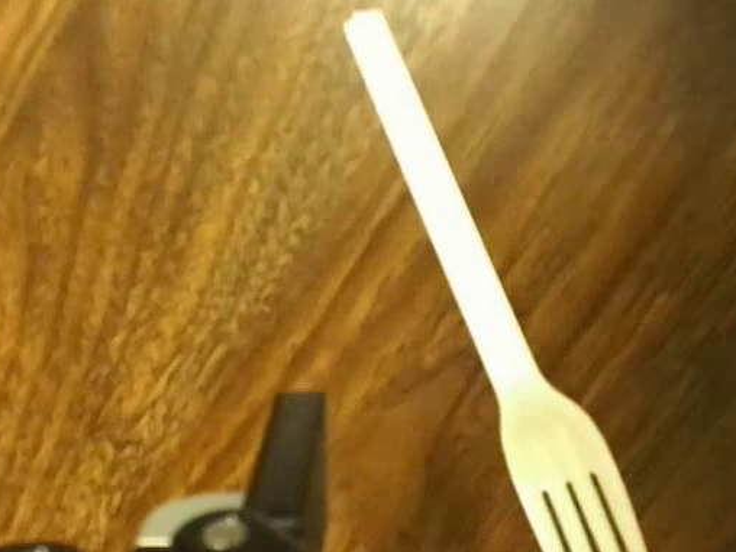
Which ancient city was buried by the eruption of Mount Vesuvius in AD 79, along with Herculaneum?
Pompeii

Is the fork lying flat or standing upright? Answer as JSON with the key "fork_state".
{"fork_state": "lying flat"}

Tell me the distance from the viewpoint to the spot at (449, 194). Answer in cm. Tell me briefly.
24.6 cm.

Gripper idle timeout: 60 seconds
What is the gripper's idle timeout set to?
The gripper's idle timeout is set to 60 seconds.

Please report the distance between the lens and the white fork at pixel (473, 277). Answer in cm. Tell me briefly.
Depth: 24.9 cm.

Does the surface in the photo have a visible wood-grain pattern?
Yes, the surface has a visible wood-grain pattern.

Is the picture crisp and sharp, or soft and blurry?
The picture is soft and somewhat blurry.

